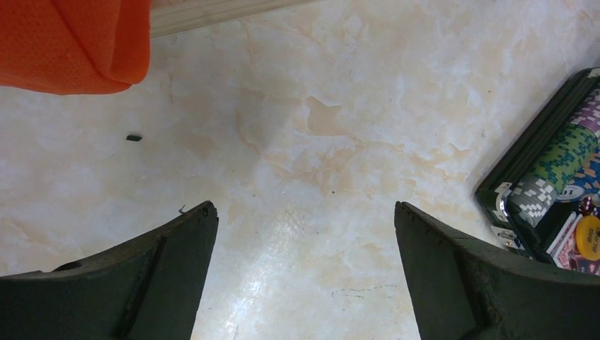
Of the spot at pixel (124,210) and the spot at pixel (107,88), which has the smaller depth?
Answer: spot at pixel (107,88)
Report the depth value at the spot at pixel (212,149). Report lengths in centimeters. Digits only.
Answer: 21.9
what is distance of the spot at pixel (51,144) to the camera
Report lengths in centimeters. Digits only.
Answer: 18.5
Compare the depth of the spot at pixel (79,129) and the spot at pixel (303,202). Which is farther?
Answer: spot at pixel (303,202)
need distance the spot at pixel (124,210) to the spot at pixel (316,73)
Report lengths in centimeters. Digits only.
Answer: 17.0
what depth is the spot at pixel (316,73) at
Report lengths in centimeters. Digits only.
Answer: 23.9
